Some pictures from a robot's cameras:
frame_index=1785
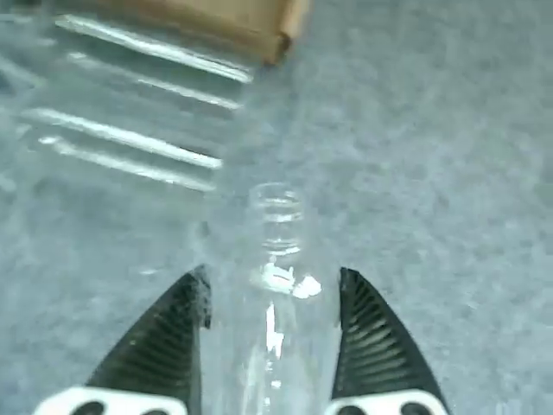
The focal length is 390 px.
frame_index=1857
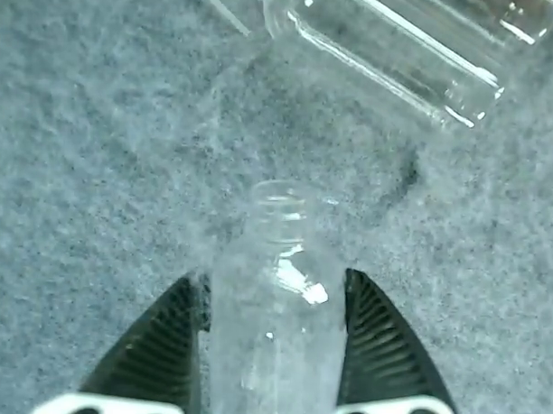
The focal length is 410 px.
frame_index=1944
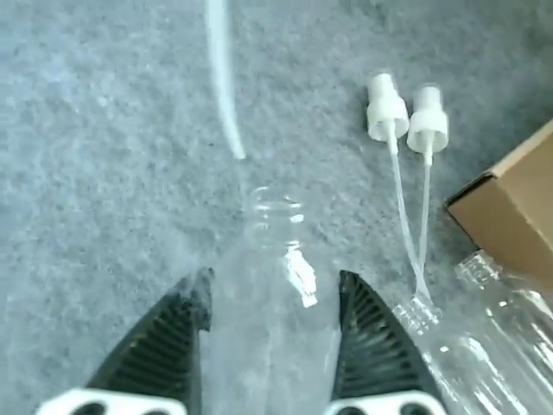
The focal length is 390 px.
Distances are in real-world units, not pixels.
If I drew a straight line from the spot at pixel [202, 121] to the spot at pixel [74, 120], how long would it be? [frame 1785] approximately 6 centimetres
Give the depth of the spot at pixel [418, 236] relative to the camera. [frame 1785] approximately 22 centimetres
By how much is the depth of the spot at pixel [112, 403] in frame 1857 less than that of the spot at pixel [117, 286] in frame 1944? 10 centimetres
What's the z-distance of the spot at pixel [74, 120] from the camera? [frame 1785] approximately 20 centimetres
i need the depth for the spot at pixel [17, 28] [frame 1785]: approximately 19 centimetres
